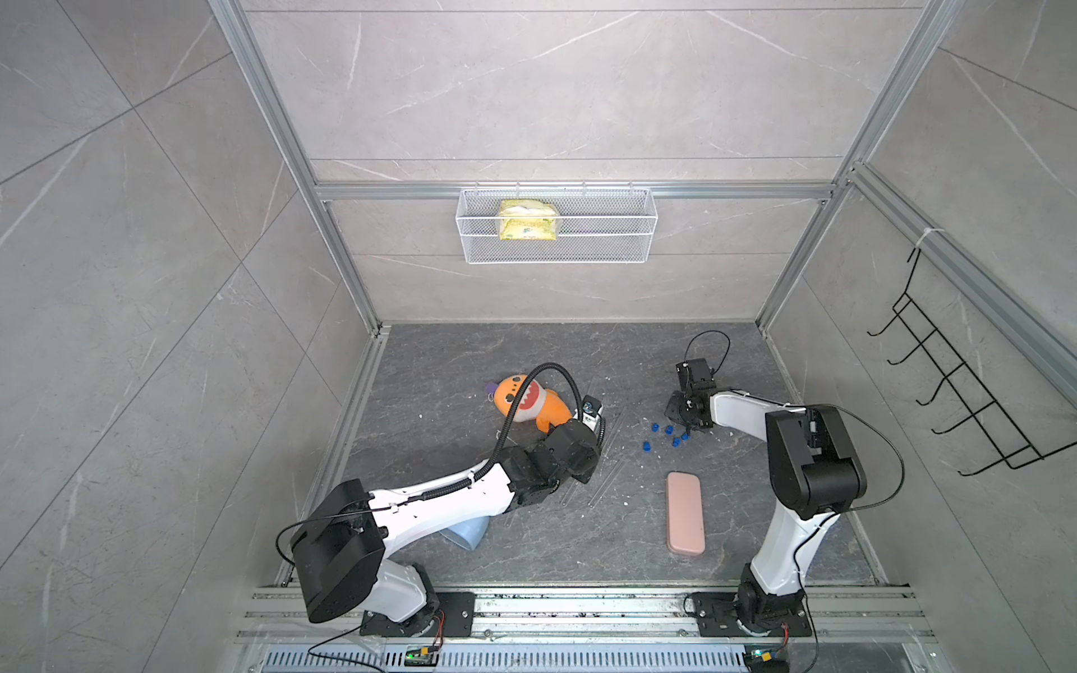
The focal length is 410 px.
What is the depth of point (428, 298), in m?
1.203
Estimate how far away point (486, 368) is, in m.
1.133
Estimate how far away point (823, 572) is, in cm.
80.6
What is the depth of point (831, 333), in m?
0.989
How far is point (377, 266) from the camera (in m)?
1.115
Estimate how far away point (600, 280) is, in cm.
116.0
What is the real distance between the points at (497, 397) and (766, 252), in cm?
80.3
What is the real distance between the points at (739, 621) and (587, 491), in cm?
35.7
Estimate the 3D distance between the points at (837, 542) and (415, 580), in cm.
82.6
